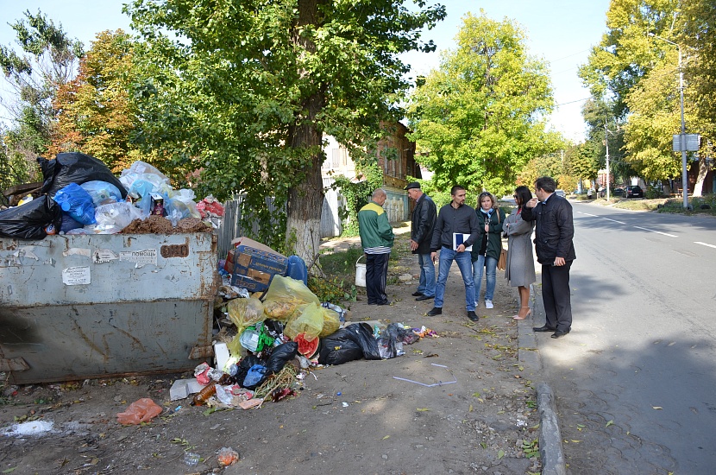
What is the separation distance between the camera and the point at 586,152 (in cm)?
7294

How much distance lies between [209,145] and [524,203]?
4954mm

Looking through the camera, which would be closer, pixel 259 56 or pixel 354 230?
pixel 259 56

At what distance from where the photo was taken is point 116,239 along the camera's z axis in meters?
4.59

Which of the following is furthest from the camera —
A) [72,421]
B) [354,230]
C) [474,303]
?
[354,230]

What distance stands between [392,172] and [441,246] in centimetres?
2656

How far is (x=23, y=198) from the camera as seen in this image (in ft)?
18.0

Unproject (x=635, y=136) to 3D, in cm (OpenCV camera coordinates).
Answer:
(2039, -745, 3922)

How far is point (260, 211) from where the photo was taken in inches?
378

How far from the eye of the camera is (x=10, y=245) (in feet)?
14.4

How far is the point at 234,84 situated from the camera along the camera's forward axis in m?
8.21

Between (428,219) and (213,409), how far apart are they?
490 centimetres

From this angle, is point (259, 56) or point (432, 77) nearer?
point (259, 56)

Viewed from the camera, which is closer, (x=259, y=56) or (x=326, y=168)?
(x=259, y=56)

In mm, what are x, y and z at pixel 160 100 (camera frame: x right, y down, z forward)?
(-3060, -2123, 8281)

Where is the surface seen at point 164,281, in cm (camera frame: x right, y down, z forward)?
(-170, 38, 468)

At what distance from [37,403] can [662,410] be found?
208 inches

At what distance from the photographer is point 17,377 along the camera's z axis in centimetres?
480

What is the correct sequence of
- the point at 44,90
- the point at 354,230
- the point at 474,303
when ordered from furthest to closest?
the point at 44,90
the point at 354,230
the point at 474,303

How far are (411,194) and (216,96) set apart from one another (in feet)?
11.5

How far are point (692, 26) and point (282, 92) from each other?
18168 mm

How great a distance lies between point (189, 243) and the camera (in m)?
4.75

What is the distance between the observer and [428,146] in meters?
24.6
